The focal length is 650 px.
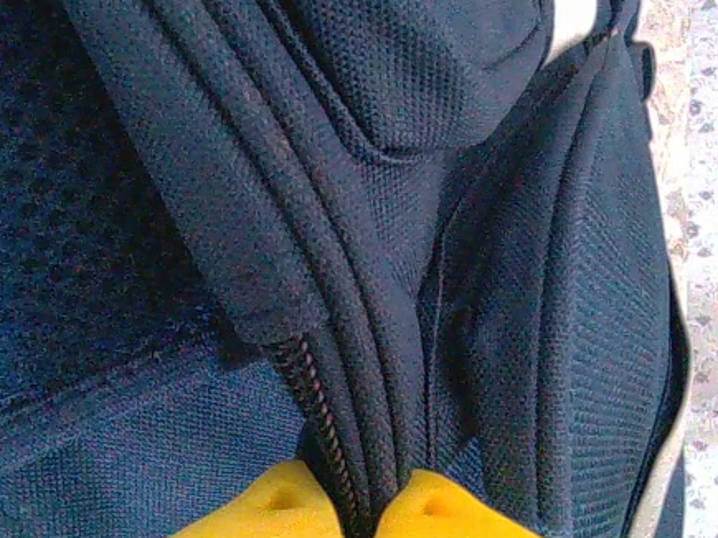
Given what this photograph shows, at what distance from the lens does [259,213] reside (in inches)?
2.89

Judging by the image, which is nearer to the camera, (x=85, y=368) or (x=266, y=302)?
(x=266, y=302)

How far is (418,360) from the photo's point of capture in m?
0.09

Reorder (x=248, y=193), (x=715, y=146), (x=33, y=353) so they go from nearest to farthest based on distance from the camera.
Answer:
(x=248, y=193)
(x=33, y=353)
(x=715, y=146)

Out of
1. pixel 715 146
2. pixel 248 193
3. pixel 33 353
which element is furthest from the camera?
pixel 715 146

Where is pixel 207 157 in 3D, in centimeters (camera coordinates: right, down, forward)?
(-1.7, -1.3, 7.3)

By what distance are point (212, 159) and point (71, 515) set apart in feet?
0.25

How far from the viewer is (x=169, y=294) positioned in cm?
10.2

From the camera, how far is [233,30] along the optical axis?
2.83 inches

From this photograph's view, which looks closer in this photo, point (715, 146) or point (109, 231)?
point (109, 231)

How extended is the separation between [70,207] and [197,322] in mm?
27

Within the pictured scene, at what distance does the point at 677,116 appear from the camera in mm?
516

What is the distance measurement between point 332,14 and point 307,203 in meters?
0.03

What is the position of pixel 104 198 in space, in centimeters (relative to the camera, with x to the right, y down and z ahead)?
(-3.7, -1.0, 9.3)

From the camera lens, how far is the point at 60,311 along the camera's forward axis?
0.10m

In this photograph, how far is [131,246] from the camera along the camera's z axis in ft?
0.32

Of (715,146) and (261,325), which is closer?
(261,325)

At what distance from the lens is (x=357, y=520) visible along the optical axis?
0.08m

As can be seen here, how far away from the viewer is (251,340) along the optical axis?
7.9 cm

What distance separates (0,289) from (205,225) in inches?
1.42

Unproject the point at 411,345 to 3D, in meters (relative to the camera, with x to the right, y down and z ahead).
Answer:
(0.007, 0.010, 0.086)

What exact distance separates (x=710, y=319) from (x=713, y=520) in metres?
0.18

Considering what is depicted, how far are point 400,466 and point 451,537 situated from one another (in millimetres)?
14
